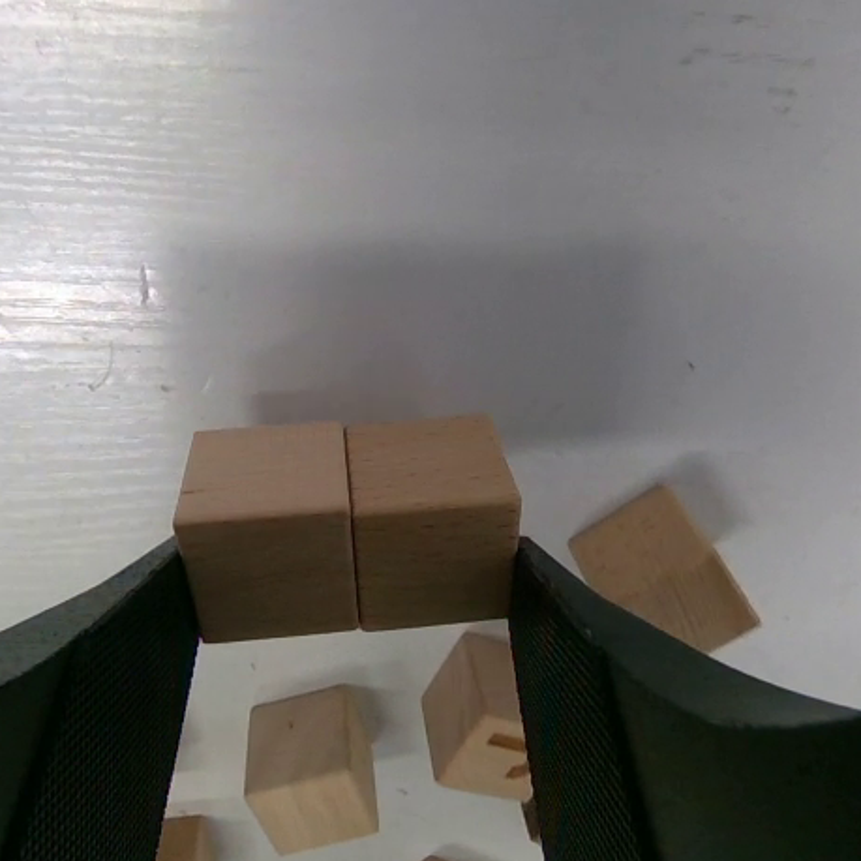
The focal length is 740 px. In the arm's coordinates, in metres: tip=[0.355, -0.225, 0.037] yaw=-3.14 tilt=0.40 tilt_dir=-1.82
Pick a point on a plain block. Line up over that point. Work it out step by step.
Plain block: at (310, 779)
Spot straight below the gripper: (356, 541)
Offset right in the picture: about -0.013 m
Offset up in the picture: about -0.078 m
Picture right, in the arm's axes = (cos(yaw), sin(yaw)) = (cos(-3.14), sin(-3.14)) = (-1.000, -0.002)
Picture up, in the arm's axes = (-sin(yaw), cos(yaw)) = (0.002, -1.000)
Move = offset right * picture right + offset up * picture up = -0.013 * (-1.000, -0.002) + (-0.078) * (0.002, -1.000) = (0.013, 0.078) m
New position = tip + move = (0.355, -0.225) + (0.013, 0.078) = (0.368, -0.147) m
Length of the move = sqrt(0.013^2 + 0.078^2) = 0.079 m
Lined up already (within 0.02 m)? 0.079 >= 0.02, so no
